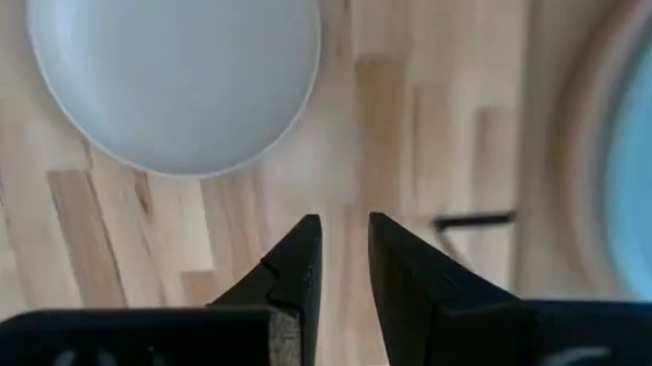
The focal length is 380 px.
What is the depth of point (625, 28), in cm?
27.2
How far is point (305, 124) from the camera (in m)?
0.301
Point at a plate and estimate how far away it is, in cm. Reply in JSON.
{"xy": [177, 36], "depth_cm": 27.9}
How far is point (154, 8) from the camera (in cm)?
27.3
